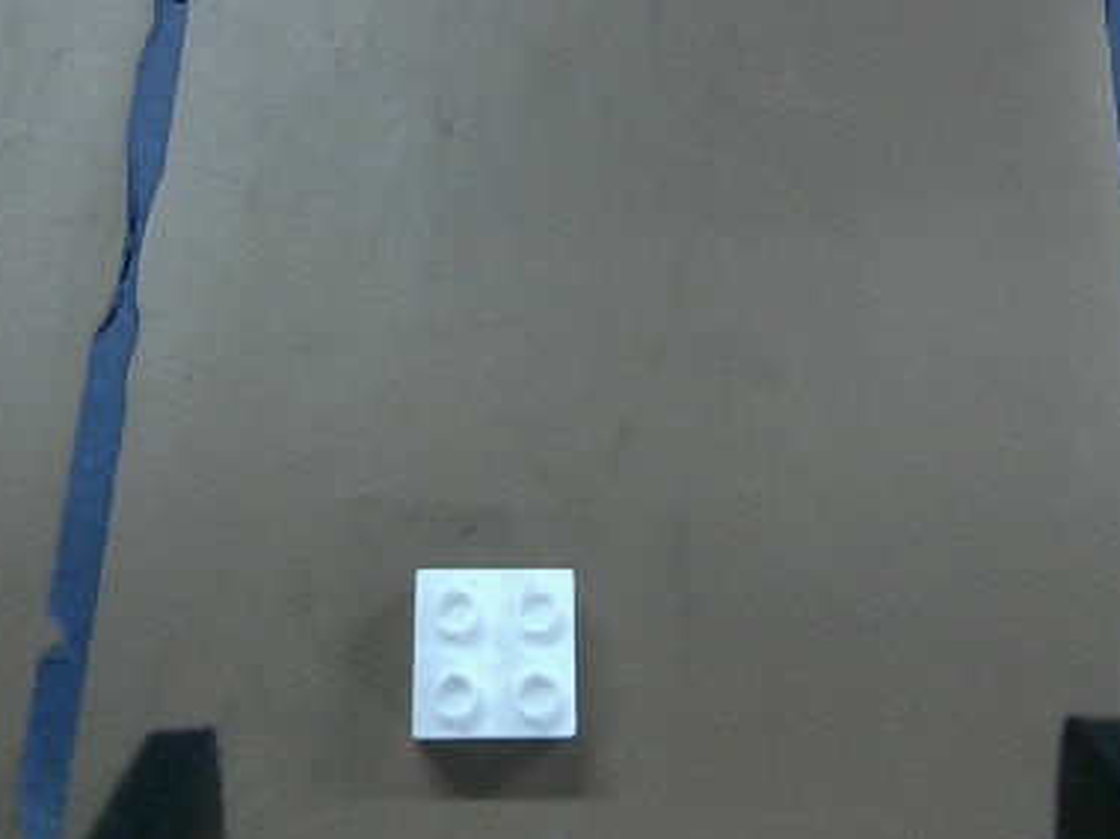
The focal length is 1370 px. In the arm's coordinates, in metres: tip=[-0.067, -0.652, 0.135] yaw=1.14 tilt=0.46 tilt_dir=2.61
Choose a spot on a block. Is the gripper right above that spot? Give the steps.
Block: at (496, 629)
Where the gripper would land: (564, 774)
Gap right in the image ≈ -0.014 m
Gap up in the image ≈ 0.026 m
Image right, in the arm's axes = (cos(yaw), sin(yaw)) = (cos(1.14), sin(1.14)) = (0.418, 0.909)
Image up, in the arm's axes = (-sin(yaw), cos(yaw)) = (-0.909, 0.418)
Move = gap right × image right + gap up × image up = -0.014 × (0.418, 0.909) + 0.026 × (-0.909, 0.418) = (-0.029, -0.002) m
New position = tip + move = (-0.067, -0.652) + (-0.029, -0.002) = (-0.096, -0.654) m
Length of the move = √((-0.029)² + (-0.002)²) = 0.029 m
Lined up (within 0.02 m)? 0.029 ≥ 0.02, so no
